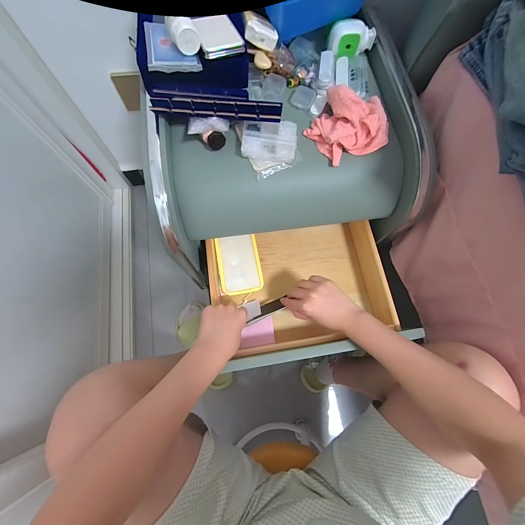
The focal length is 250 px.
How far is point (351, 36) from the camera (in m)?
0.403
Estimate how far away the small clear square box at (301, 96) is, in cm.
41.1
